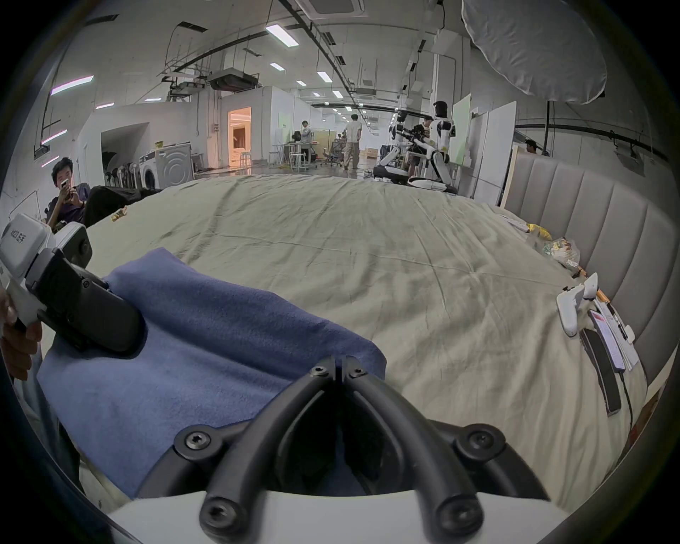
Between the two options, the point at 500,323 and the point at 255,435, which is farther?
the point at 500,323

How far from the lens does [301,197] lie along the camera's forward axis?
535 millimetres

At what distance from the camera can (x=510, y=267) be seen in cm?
30.1

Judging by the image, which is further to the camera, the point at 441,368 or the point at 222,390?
the point at 441,368

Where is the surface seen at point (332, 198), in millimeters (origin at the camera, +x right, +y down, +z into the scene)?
(-21, -211, 546)

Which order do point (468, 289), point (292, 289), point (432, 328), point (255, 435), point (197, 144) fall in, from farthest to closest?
1. point (197, 144)
2. point (468, 289)
3. point (292, 289)
4. point (432, 328)
5. point (255, 435)

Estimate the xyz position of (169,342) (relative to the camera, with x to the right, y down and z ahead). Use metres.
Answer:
(-0.147, 0.060, 0.125)

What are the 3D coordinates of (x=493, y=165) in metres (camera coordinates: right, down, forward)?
(2.192, -1.530, 2.049)

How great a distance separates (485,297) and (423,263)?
105 mm

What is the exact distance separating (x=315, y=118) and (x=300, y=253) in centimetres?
743.6

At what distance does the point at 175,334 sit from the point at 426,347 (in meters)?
0.222

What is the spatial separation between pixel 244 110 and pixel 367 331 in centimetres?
798.5

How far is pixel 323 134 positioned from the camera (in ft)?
17.929

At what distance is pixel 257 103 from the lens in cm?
473.2

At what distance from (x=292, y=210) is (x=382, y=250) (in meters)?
0.237

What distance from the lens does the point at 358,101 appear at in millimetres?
5248

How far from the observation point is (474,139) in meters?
2.634

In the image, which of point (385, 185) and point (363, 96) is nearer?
point (385, 185)

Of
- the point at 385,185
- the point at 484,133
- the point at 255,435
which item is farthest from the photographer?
the point at 484,133

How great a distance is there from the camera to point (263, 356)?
0.127 metres

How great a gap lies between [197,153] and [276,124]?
2990 mm

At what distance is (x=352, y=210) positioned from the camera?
18.24 inches

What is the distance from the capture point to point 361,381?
0.246 feet
